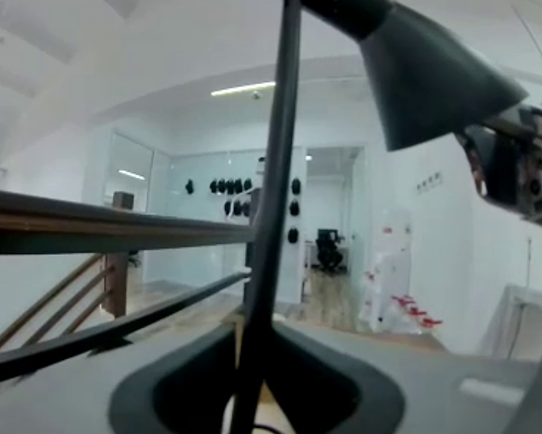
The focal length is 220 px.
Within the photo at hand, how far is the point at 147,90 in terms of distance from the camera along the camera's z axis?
1707mm

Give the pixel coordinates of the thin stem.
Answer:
(275, 193)

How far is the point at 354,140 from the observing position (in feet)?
10.593

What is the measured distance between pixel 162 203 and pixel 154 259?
3.339 feet

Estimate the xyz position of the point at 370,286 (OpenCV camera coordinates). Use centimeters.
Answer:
(121.4, 83.1, 255.0)

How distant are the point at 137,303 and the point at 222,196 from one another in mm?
2099

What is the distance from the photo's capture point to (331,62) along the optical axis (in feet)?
4.484

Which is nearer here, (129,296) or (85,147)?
(85,147)

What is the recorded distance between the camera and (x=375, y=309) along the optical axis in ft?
7.449

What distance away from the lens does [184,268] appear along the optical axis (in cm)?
366.5

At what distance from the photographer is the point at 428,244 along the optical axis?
68.55 inches

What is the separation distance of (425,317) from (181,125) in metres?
4.564

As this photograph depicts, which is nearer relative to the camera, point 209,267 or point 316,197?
point 209,267

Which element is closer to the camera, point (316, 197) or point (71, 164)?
point (71, 164)

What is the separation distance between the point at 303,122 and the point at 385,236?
2210mm

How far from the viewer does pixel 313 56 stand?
1.338 meters

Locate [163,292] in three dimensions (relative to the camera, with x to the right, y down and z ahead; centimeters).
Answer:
(-162.4, 116.9, 306.8)

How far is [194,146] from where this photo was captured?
12.424 feet
